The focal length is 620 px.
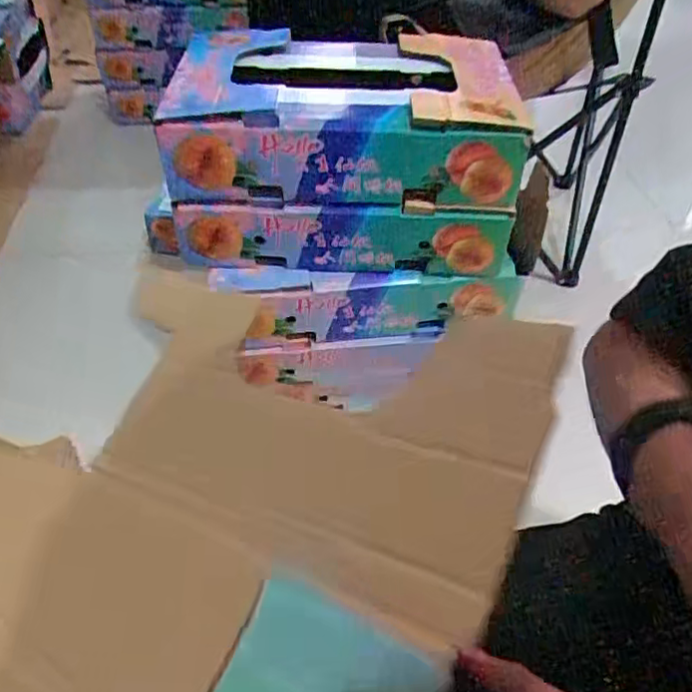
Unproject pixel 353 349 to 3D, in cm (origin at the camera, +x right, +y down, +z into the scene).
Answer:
(1.0, 0.5, 84.6)

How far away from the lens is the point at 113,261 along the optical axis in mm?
1189

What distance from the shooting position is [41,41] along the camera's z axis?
1.634m

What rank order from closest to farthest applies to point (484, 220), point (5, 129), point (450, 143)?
point (450, 143)
point (484, 220)
point (5, 129)

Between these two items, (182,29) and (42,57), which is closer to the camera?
(182,29)

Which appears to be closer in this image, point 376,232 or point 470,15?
point 376,232

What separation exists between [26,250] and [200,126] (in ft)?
2.452

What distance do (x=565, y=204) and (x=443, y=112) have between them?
63.7 centimetres

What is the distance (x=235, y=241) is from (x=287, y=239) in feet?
0.209

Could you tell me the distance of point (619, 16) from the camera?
85.0 cm

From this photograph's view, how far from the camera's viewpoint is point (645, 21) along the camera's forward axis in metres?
0.861

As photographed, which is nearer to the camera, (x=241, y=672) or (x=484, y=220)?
(x=241, y=672)

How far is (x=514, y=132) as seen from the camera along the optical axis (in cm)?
64.8

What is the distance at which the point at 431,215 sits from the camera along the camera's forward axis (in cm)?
71.4

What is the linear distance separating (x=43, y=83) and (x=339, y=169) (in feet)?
4.695

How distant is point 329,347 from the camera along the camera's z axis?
0.841 meters

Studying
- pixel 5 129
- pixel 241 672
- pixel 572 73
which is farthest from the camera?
pixel 5 129

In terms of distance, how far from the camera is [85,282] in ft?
3.988

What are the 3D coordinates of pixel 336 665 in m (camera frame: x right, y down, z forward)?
(-0.003, 0.089, 0.174)

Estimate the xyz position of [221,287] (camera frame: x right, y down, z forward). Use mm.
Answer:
(-155, -73, 780)

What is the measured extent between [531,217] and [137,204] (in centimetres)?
94.7

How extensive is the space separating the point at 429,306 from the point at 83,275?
74.3 cm

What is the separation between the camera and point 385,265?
0.767 metres
